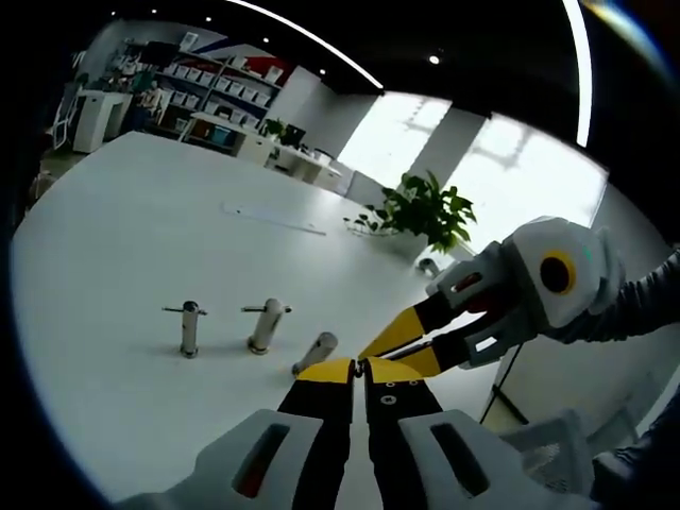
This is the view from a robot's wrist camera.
which one closer to camera, the point at (471, 349) or the point at (490, 129)?
Answer: the point at (471, 349)
Give me the range from the camera to the point at (381, 148).
Answer: around 3.62 meters
depth of the point at (320, 301)
Answer: around 0.35 meters
Estimate the distance between the camera and the point at (198, 119).
Answer: around 2.96 meters
What's the 3D distance the point at (381, 148) to the point at (490, 129)?
Answer: around 1.94 meters
